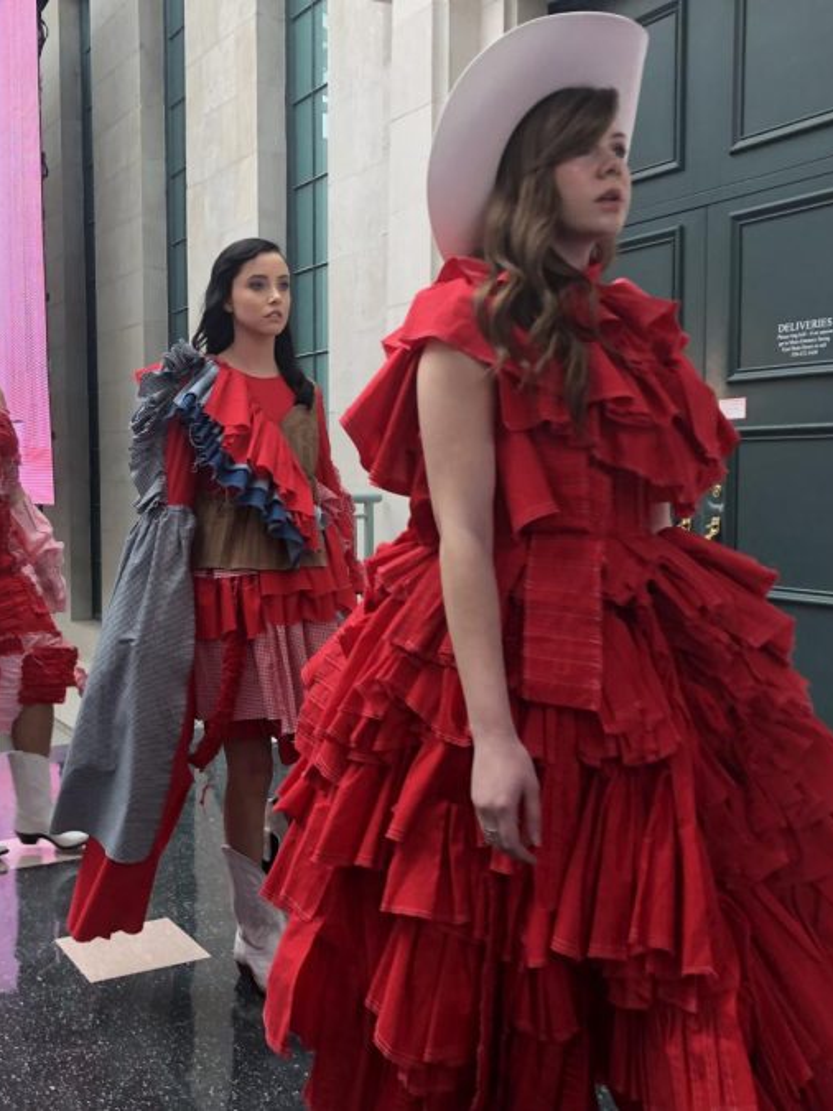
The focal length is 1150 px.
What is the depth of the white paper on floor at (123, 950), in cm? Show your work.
Edge pixels: (56, 939), (210, 956)
Real size ~ 37.4 cm
Size in pixels = sqrt((210 - 56)**2 + (956 - 939)**2) = 155 px
Distance from the camera = focal length * real size / size in pixels = 1150 * 37.4 / 155 = 277.5 cm
